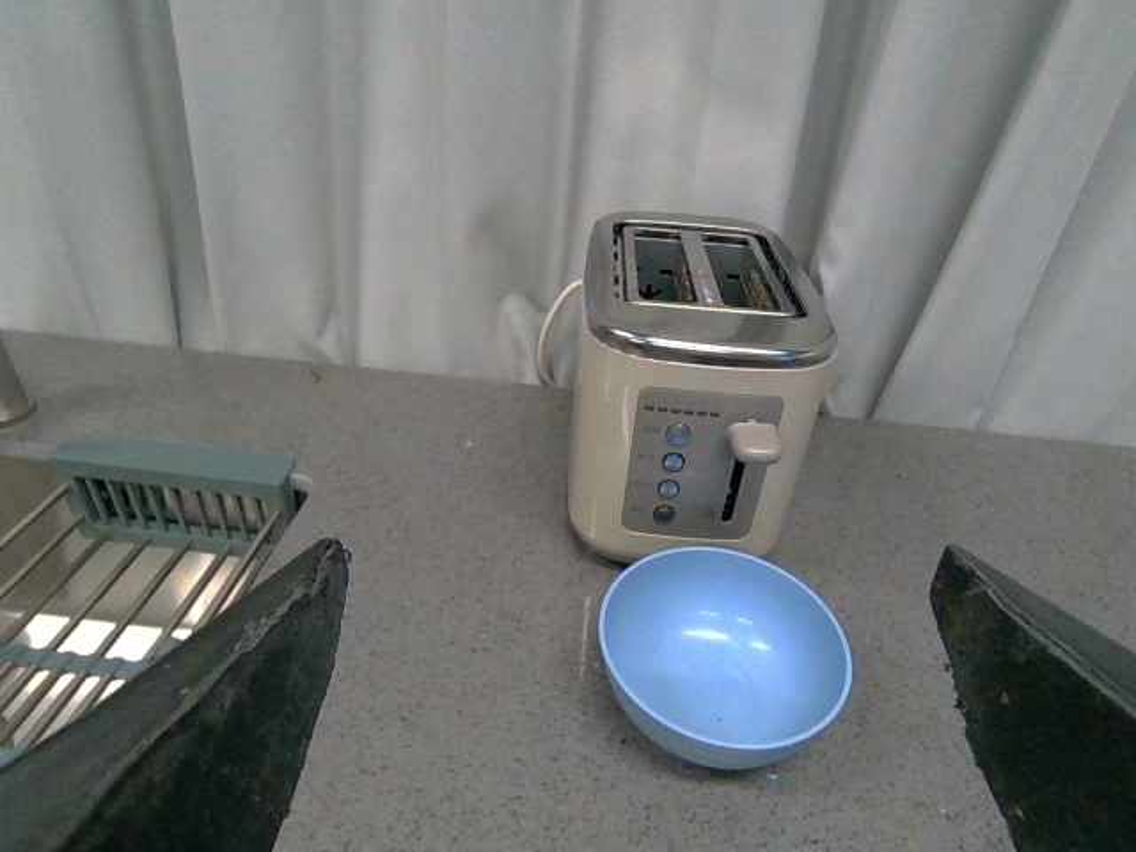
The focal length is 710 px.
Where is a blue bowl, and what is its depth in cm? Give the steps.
Position in the image: (723, 654)
Edges: (650, 557), (796, 752)
Apparent size = √((796 − 650)² + (752 − 557)²) = 244 px
Actual size ≈ 13.8 cm
Distance = focal length × actual size ÷ apparent size = 710 × 13.8 ÷ 244 = 40.2 cm
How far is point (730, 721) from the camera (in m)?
0.399
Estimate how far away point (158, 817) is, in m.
0.062
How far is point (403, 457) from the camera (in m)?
0.589
